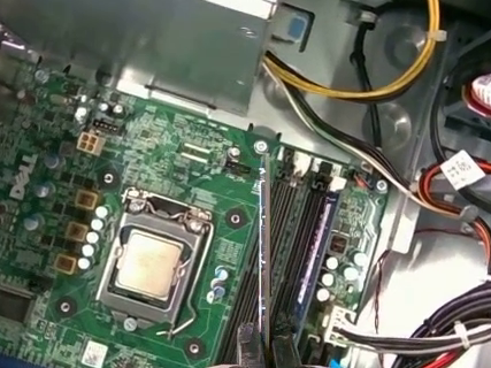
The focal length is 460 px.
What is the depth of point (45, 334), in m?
0.250
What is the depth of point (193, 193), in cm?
25.9
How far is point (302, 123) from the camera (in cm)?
27.3
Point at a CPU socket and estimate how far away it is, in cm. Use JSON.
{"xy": [159, 253], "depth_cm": 24.9}
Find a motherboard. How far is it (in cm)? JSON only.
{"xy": [99, 224], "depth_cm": 24.8}
